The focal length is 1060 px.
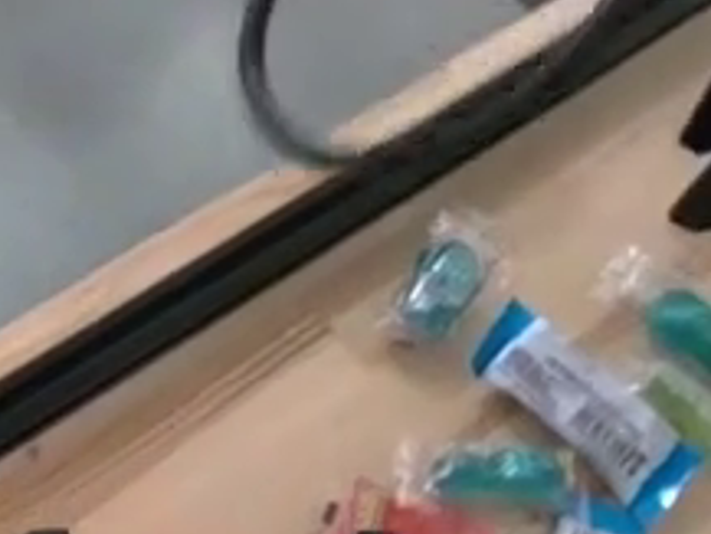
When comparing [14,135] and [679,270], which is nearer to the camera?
[679,270]

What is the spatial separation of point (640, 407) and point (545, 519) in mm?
53

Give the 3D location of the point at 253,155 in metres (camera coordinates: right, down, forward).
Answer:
(-0.148, -0.155, 1.528)

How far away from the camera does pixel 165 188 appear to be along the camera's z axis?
58.17 inches

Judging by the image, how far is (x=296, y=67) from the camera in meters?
1.627

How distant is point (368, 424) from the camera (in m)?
0.407

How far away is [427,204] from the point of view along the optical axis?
1.521 feet

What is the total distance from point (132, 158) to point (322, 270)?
43.54 inches

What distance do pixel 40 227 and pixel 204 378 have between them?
1.075m

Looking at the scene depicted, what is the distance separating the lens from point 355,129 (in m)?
0.476

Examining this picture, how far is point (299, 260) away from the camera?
435 mm

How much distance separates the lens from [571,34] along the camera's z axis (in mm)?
499

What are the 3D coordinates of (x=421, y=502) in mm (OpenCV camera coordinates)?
(23, 85, 389)

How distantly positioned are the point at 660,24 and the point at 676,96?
0.034 metres

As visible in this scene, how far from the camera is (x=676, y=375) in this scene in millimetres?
435

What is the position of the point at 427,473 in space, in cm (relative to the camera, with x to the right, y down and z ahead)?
(2.5, 7.6, 39.9)

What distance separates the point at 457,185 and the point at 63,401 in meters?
0.192

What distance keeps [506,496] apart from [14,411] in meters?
0.182

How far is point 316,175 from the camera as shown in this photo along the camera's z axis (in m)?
0.453
